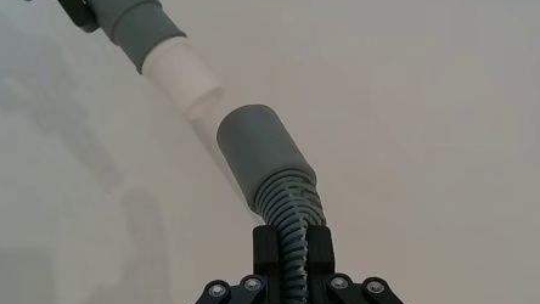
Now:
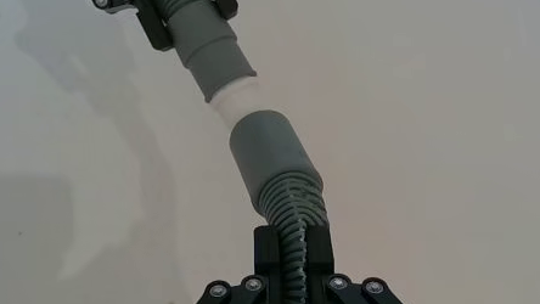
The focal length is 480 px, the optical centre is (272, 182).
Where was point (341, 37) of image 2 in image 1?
[277, 27]
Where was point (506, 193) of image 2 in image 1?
[461, 153]
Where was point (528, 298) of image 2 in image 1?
[500, 251]
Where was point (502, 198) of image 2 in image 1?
[458, 158]
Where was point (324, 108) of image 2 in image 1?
[271, 98]
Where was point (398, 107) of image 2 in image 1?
[343, 87]
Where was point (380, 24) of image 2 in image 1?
[313, 11]
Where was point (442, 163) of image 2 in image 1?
[395, 134]
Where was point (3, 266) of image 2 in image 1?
out of view
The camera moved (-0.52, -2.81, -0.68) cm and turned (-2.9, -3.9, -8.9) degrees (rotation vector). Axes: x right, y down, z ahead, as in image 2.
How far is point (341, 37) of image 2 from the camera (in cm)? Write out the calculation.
Match in image 1: (277, 27)
Lens distortion: small
Corrected for the turn = (277, 27) rotated by (2.9, 3.9, 8.9) degrees = (336, 4)
Shift in y = 4 − 37 = -33 px
Pixels from centre = 4 − 182 = -178 px
Depth = (focal length × move down − pixels from centre × move ahead) / shift = (480 × (-2.81) − (-178) × (-0.68)) / (-33) = (-1348.8 − 121.04) / (-33) = -1469.84 / (-33) = 44.5 cm
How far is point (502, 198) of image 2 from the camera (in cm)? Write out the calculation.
Match in image 1: (458, 158)
Lens distortion: small
Corrected for the turn = (458, 158) rotated by (2.9, 3.9, 8.9) degrees = (500, 165)
Shift in y = 165 − 198 = -33 px
Pixels from centre = 165 − 182 = -17 px
Depth = (focal length × move down − pixels from centre × move ahead) / shift = (480 × (-2.81) − (-17) × (-0.68)) / (-33) = (-1348.8 − 11.56) / (-33) = -1360.36 / (-33) = 41.2 cm
